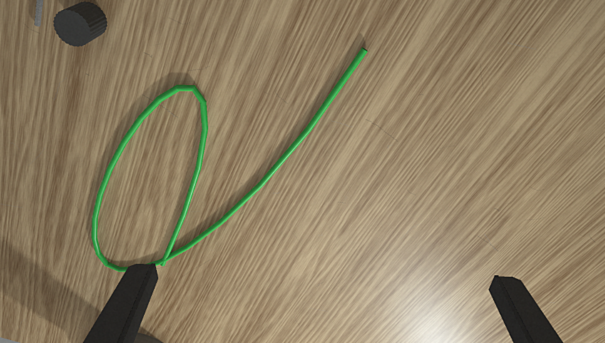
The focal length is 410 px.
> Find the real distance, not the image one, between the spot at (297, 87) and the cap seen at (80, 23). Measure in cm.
13.5 centimetres
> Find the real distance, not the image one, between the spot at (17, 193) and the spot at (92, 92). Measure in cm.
12.3 centimetres
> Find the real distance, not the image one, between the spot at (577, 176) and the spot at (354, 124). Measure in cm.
17.7 centimetres
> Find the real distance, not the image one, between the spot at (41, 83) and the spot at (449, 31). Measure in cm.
27.3 centimetres
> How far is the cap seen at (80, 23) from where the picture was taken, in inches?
9.3 inches
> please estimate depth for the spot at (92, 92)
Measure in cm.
28.5 centimetres
